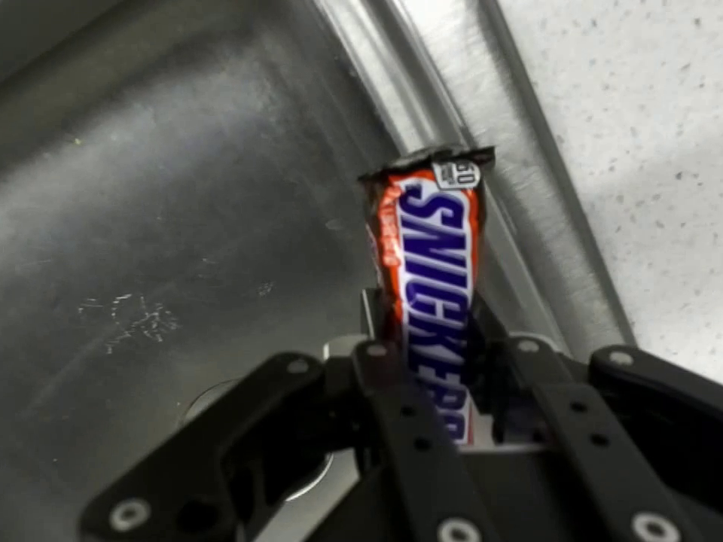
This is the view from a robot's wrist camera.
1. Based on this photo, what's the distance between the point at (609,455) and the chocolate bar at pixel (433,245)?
0.069 meters.
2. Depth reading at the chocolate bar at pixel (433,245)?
0.144 meters.
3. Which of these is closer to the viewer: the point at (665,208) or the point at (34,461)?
The point at (665,208).
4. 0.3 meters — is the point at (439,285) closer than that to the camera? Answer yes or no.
Yes.
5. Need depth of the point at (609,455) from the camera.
0.087 meters.
